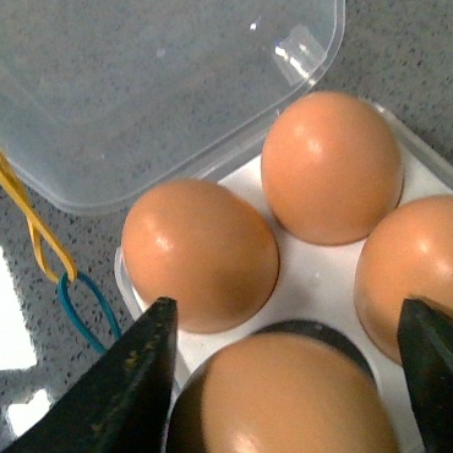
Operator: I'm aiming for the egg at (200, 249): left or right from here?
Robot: Relative to my fingers, the egg at (200, 249) is on my left.
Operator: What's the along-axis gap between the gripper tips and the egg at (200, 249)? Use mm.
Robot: Along the gripper's pointing direction, the egg at (200, 249) lies ahead of the fingertips by 26 mm.
